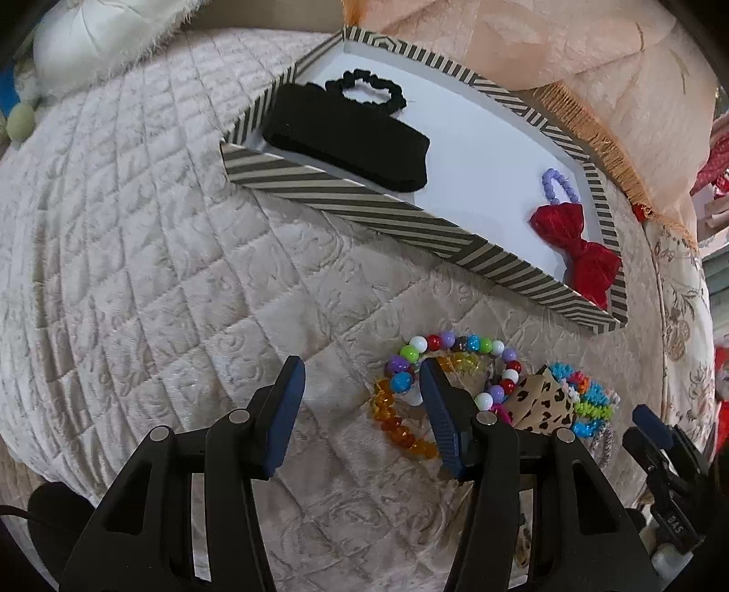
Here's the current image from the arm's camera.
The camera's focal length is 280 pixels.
What's the z-distance of point (170, 131) from the camera?
Around 6.1 in.
How much further away from here is point (567, 163) than point (240, 270)?
4.5 in behind.
Point (435, 261) and point (543, 132): which is further from the camera?
Point (543, 132), by depth.
Calculate the distance from point (240, 270) to point (233, 395).
Roughly 2.5 in.
Depth reading at point (233, 395)?
It's 4.7 in away.
From this vantage point, how far off is point (292, 130)?
It's roughly 5.6 in from the lens.
If you measured straight from point (435, 261) to point (292, 130) with a ruler, what would you get?
It comes to 4.7 in.
